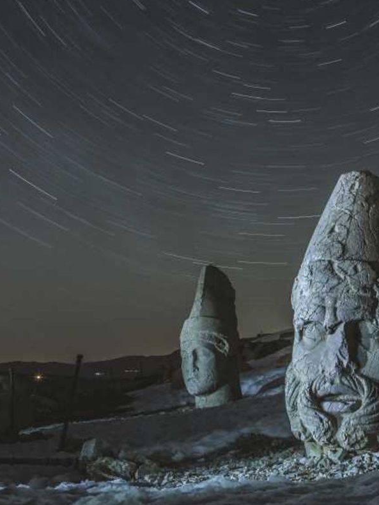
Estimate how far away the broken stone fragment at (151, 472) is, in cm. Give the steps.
Endpoints: (135, 472), (166, 472)
True span ≈ 34.9 cm
Apparent span = 166 − 135 = 31 px
Focal length ≈ 740 px
Depth = focal length × true span / apparent span = 740 × 34.9 / 31 = 833.1 cm
